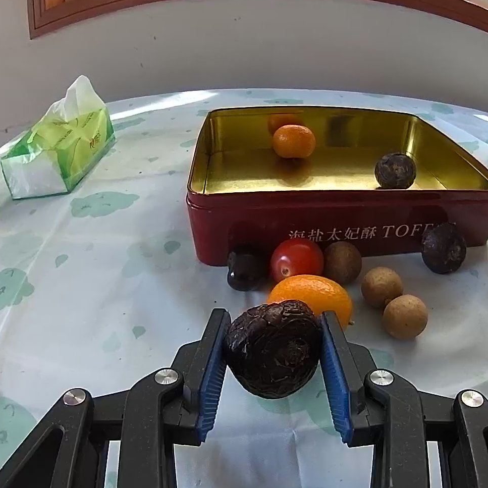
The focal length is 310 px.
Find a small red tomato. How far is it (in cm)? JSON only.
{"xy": [297, 256], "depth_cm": 16.7}
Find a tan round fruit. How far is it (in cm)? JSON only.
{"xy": [407, 313], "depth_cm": 14.3}
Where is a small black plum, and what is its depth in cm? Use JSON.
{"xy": [395, 169], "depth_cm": 25.8}
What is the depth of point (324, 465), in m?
0.103
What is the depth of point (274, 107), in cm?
30.5
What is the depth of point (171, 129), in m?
0.398
